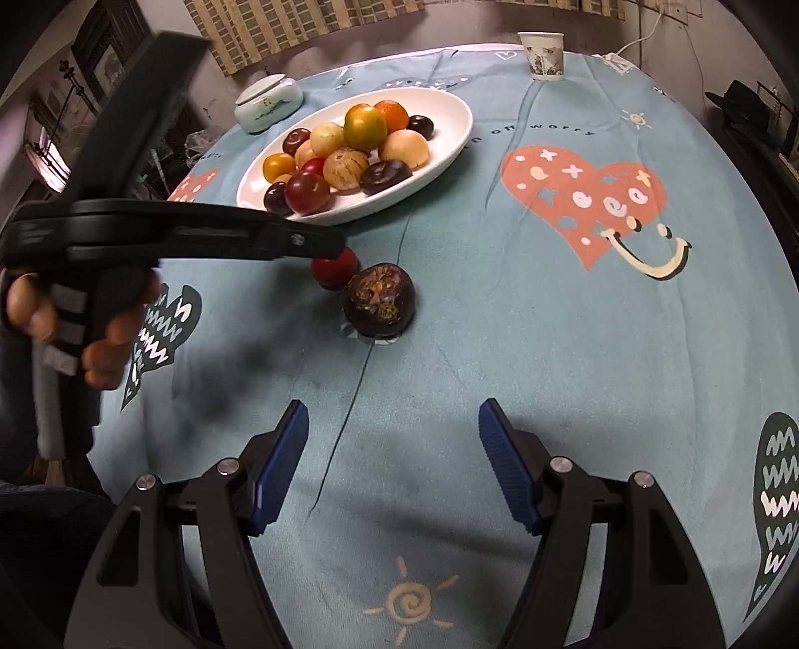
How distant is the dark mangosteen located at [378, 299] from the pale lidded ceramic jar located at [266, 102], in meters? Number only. 0.489
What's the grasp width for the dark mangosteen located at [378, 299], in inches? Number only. 1.7
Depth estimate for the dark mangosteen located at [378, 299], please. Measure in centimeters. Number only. 17.3
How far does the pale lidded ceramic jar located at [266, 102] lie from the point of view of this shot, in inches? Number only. 15.6
